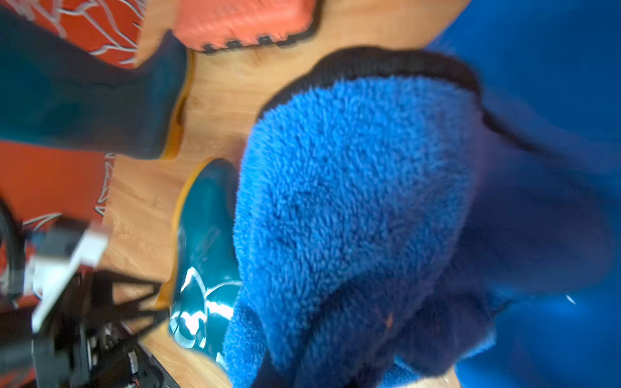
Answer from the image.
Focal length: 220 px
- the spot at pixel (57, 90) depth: 28.8 cm.
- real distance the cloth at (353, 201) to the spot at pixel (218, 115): 40.4 cm.
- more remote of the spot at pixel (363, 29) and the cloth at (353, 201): The spot at pixel (363, 29).
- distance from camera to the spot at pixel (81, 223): 21.6 cm.
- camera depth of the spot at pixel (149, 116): 40.1 cm.
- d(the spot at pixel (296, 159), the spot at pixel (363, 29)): 29.4 cm.
